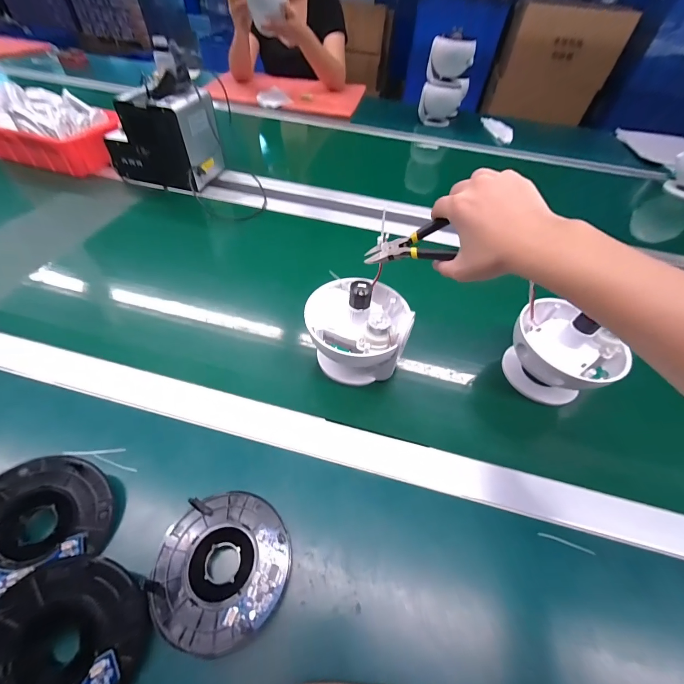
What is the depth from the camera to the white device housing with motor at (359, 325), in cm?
37.8
